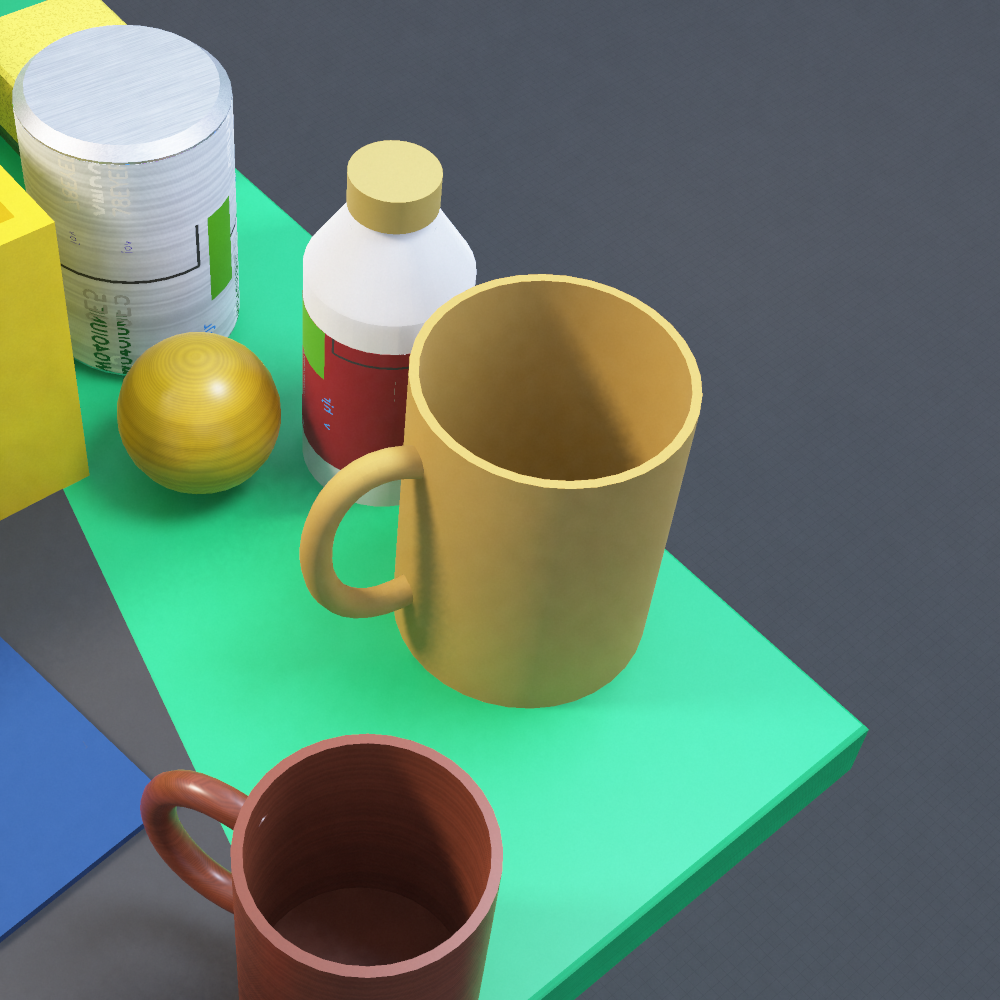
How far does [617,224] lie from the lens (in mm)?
1801

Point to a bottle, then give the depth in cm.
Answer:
(373, 305), 56.8 cm

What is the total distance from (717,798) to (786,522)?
1013mm

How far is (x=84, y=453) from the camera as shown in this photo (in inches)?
24.68

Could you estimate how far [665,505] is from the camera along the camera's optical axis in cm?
53.7

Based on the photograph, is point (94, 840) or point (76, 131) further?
point (76, 131)

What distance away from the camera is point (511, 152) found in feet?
6.10

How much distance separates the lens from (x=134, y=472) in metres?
0.64

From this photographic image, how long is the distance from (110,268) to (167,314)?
1.19 inches

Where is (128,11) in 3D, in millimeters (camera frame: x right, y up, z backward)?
(-409, 538, -1956)

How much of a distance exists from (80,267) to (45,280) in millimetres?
68

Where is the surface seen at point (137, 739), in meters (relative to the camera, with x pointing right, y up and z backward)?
(-0.116, -0.077, -0.569)

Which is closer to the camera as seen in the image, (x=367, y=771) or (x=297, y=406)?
(x=367, y=771)

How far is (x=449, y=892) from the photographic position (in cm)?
51.6

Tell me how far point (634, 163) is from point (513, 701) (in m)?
1.35

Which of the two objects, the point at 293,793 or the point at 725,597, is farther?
the point at 725,597

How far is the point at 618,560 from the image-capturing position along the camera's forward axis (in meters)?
0.54

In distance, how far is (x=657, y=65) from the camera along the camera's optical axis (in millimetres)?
1977
